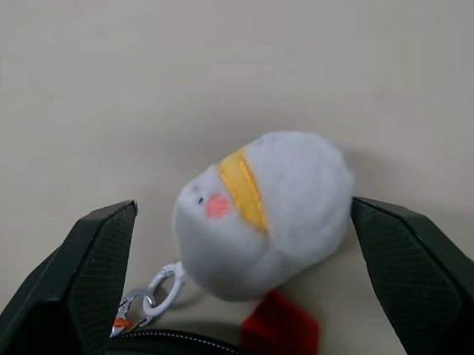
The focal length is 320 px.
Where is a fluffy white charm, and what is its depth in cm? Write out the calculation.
Location: (265, 215)
Edges: (183, 262), (346, 165)
Apparent size = √((346 - 183)² + (262 - 165)²) = 190 px
Real size ≈ 6.0 cm
Distance = focal length × real size / apparent size = 320 × 6.0 / 190 = 10.1 cm
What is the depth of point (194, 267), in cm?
10.4
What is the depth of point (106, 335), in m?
0.07
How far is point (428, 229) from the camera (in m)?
0.07
